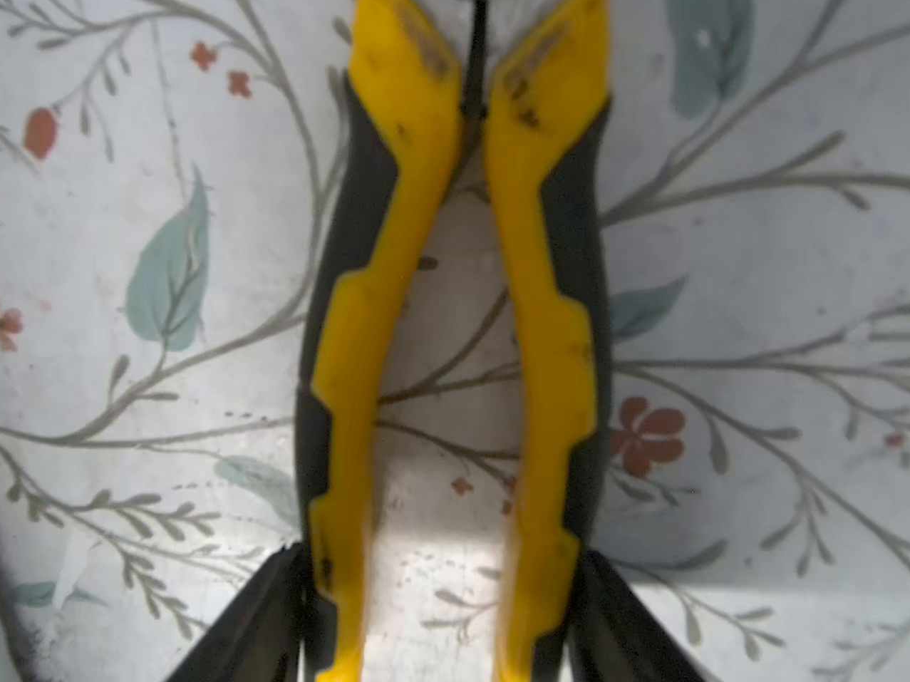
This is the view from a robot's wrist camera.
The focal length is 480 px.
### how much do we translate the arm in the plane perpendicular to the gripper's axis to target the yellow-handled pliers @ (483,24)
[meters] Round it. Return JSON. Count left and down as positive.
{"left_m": -0.01, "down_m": -0.09}

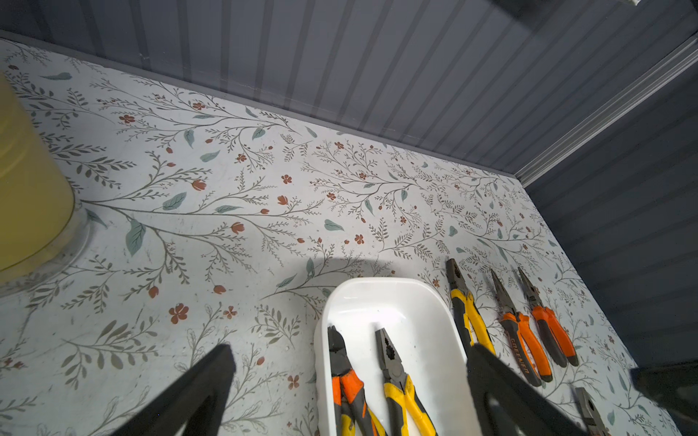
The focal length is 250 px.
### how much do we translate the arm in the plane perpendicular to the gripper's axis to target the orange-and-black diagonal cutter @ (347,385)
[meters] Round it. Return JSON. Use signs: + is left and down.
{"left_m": 0.00, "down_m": 0.15}

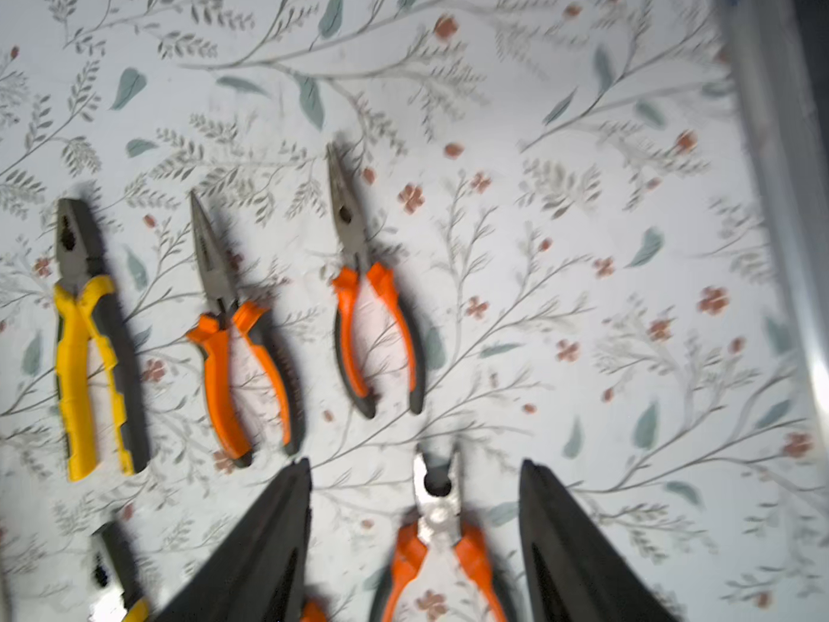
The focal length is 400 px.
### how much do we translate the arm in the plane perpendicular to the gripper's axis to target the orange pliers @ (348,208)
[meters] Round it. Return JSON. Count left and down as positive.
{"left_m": 0.05, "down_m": 0.00}

